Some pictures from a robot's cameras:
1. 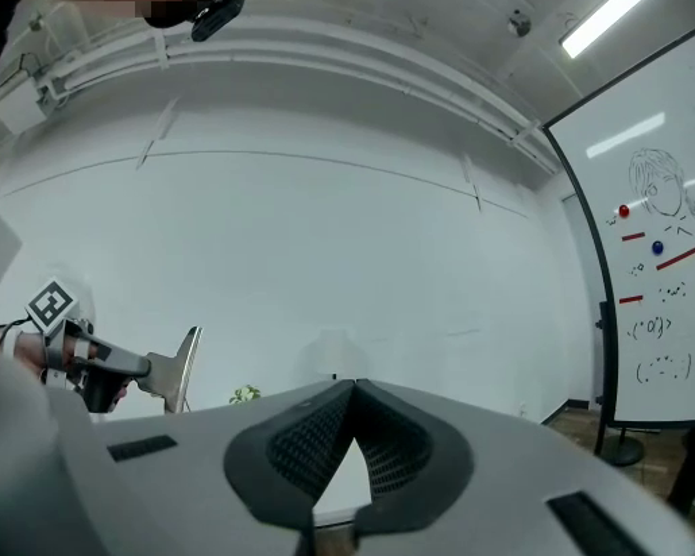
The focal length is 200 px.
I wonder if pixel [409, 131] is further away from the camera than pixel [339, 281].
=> Yes.
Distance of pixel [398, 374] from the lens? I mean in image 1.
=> Approx. 1.012m.
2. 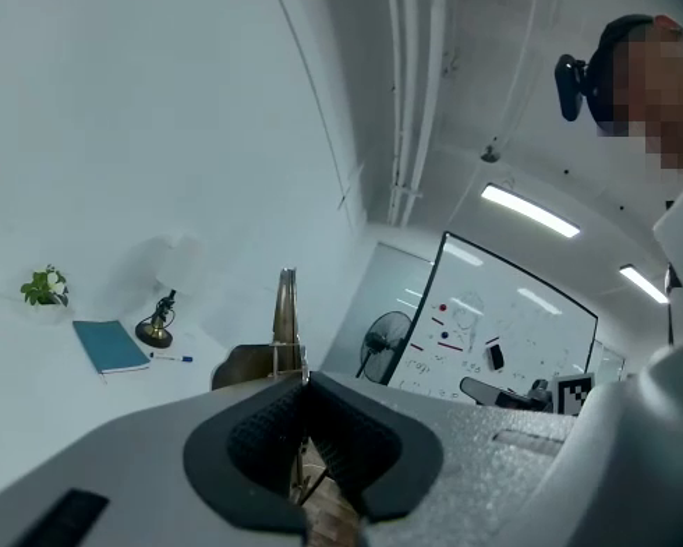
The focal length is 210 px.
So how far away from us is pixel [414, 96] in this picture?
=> Approx. 1.325m.
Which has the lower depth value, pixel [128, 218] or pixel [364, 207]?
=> Pixel [128, 218].
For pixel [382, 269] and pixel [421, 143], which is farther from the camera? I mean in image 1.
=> Pixel [421, 143].
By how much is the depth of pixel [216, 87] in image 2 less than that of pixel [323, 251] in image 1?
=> 0.578m.
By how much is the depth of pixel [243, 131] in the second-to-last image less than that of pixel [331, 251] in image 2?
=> 1.187m.
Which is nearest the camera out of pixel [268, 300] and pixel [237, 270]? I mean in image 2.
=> Pixel [237, 270].
